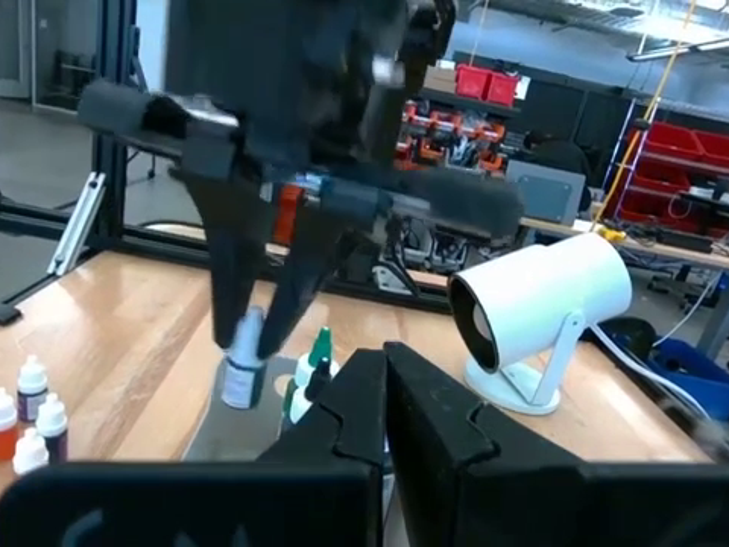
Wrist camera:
Q: Point 315,251 — depth, in cm?
A: Somewhere near 18.4 centimeters.
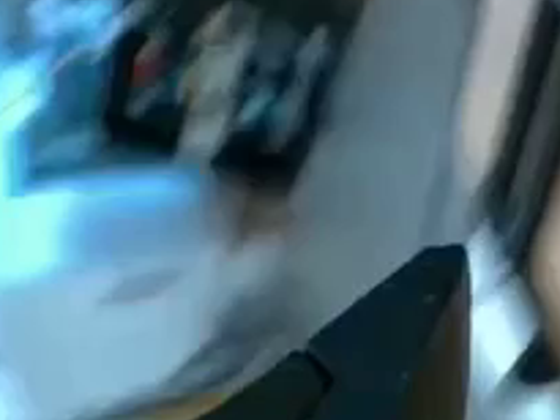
Q: Point 547,328 — depth, in cm?
A: Somewhere near 73.8 centimeters.
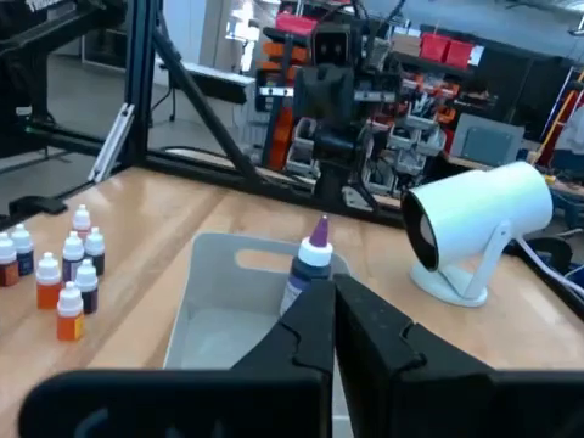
Q: Point 63,296 — depth, in cm?
A: Somewhere near 29.5 centimeters.
